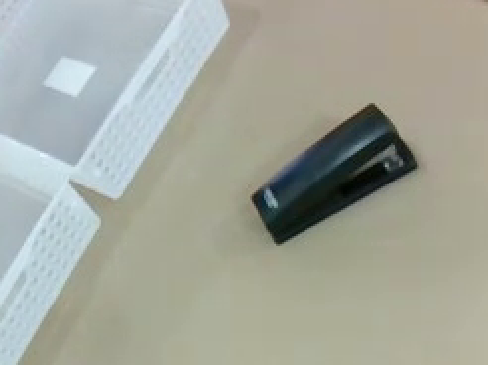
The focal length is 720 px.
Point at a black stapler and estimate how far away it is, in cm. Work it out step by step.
Position in the image: (360, 157)
Edges: (258, 213), (397, 133)
Size in the image = sqrt((397 - 258)^2 + (213 - 133)^2) = 160 px
Real size ≈ 11.2 cm
Distance = focal length * real size / size in the image = 720 * 11.2 / 160 = 50.4 cm
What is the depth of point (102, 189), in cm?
57.3
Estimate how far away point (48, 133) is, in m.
0.654
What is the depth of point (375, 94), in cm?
53.7
